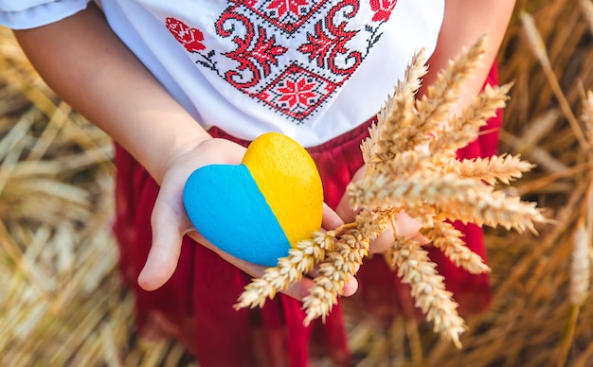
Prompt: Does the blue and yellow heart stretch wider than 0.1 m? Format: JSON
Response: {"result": false}

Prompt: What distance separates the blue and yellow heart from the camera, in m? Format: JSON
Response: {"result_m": 0.520}

